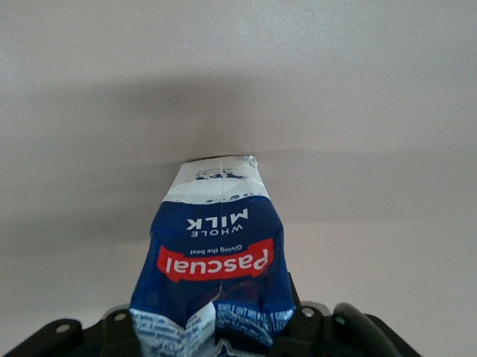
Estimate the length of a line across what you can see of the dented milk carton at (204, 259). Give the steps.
Physical span ≈ 6.2 cm
Edge pixels: (143, 268), (282, 248)
Span in pixels = √((282 − 143)² + (268 − 248)²) = 140 px
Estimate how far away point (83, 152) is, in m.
0.27
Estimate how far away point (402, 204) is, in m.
0.30
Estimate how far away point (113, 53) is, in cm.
24.1
